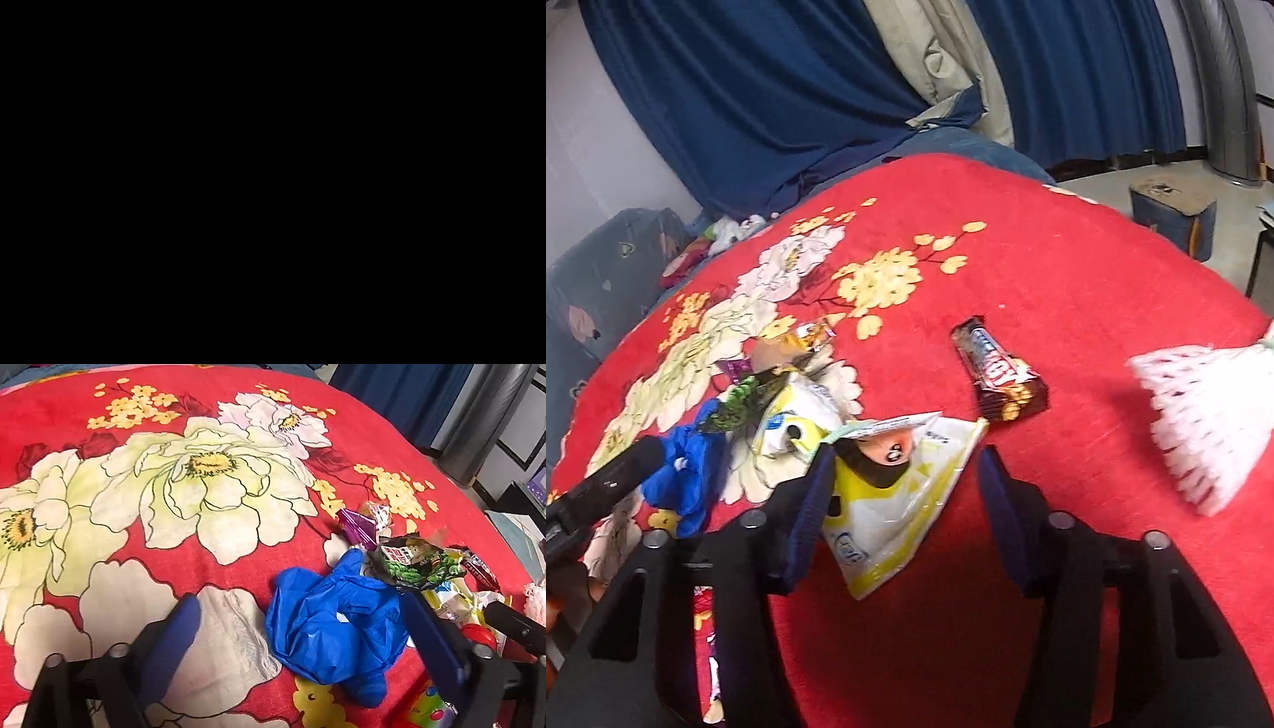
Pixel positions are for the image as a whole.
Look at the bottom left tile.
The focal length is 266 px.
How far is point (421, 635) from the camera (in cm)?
8.9
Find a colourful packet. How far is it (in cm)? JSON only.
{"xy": [427, 717], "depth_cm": 9.1}
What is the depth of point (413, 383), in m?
1.649
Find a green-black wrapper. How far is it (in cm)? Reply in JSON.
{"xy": [418, 564], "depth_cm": 15.3}
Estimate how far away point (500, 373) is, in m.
1.435
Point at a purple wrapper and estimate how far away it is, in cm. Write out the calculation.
Pixel: (357, 526)
Opposite edges: (338, 523), (377, 537)
Size in the image = sqrt((377 - 338)^2 + (537 - 523)^2) = 41 px
Real size ≈ 2.8 cm
Distance = focal length * real size / size in the image = 266 * 2.8 / 41 = 18.2 cm
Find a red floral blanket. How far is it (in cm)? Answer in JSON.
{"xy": [220, 580], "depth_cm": 12.7}
